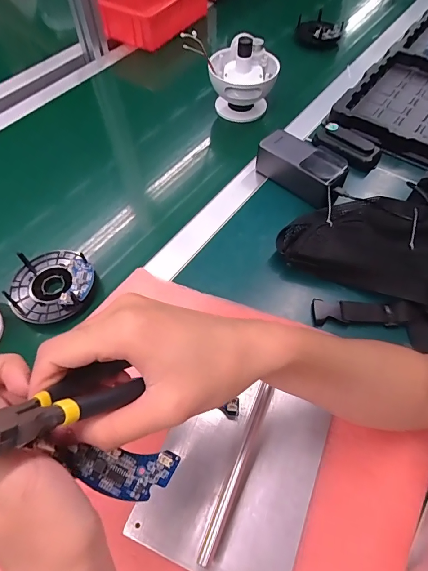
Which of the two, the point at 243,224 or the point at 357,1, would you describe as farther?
the point at 357,1

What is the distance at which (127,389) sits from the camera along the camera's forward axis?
0.181m

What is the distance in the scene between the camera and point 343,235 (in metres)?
0.462

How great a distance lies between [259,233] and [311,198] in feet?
0.298

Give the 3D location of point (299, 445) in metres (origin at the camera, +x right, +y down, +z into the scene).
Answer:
(0.081, 0.151, 0.338)

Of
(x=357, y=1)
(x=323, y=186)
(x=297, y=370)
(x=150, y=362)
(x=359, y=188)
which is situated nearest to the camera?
(x=150, y=362)

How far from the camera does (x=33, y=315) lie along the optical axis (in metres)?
0.422

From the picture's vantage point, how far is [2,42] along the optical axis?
1209 millimetres

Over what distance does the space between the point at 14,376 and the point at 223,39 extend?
3.329 ft

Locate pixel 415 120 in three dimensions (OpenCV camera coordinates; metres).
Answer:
(0.358, -0.293, 0.636)

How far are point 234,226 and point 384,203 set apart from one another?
21.3 centimetres

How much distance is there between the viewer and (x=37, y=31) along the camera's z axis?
3.892 ft

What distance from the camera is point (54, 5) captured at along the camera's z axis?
104.3cm

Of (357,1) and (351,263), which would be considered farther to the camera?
(357,1)

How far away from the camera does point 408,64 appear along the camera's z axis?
725 millimetres

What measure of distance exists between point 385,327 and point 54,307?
39.4cm

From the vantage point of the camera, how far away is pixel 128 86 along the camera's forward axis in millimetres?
798

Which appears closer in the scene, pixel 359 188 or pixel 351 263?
pixel 351 263

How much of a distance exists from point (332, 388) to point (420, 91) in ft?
2.279

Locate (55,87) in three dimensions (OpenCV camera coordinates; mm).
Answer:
(-333, -415, 749)

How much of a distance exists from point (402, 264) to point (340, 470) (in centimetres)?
26.4

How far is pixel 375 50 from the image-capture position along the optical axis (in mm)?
761

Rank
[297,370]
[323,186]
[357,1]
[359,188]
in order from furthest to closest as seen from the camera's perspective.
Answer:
1. [357,1]
2. [359,188]
3. [323,186]
4. [297,370]
